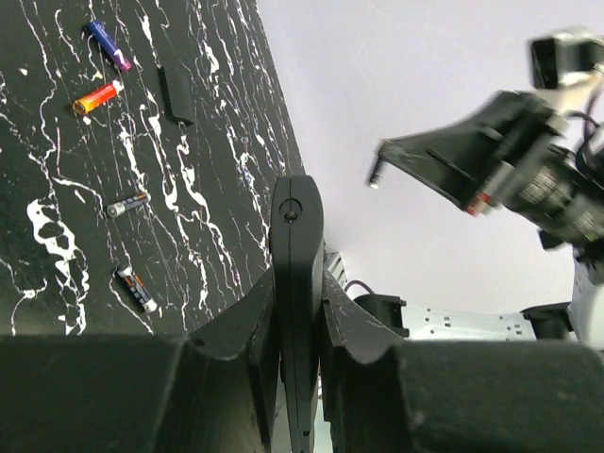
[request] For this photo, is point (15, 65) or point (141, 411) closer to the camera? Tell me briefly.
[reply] Point (141, 411) is closer to the camera.
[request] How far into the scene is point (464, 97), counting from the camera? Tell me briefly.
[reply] It's roughly 71.0 cm from the lens.
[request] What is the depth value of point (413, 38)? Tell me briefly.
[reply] Approximately 70.9 cm.
